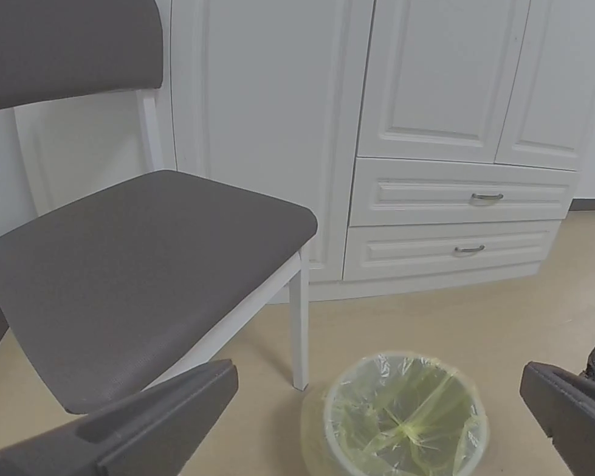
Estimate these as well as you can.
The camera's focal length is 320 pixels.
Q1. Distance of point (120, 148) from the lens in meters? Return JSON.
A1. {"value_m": 0.646}

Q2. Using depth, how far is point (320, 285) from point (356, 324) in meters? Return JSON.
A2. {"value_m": 0.150}

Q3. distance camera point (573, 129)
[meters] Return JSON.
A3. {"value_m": 0.678}

